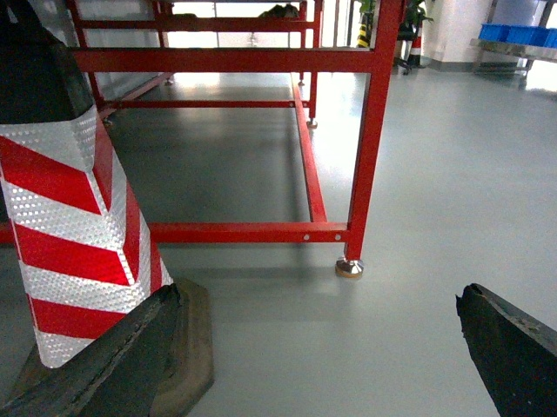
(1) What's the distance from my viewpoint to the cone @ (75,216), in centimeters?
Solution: approximately 50.8 centimeters
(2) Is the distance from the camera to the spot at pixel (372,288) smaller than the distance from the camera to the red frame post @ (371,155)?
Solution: no
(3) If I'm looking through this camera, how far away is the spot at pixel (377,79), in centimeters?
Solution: approximately 69.1 centimeters
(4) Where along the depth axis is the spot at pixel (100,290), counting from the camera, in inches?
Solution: approximately 22.2 inches
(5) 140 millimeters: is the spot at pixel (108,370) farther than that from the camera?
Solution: no
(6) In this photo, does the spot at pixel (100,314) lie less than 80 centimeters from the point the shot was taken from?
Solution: yes
